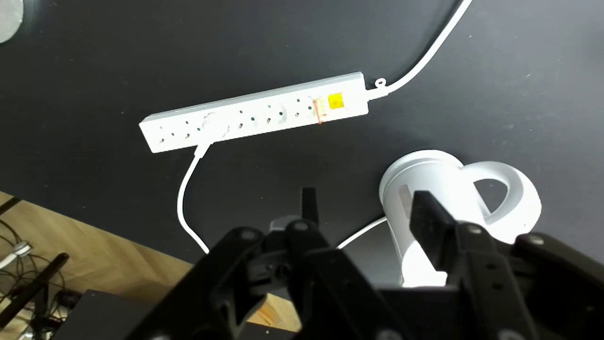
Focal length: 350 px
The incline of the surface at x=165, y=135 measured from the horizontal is 10 deg.
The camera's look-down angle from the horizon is 61 deg.
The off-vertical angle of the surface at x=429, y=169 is 1 deg.
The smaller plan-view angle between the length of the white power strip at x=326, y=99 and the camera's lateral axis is 13 deg.
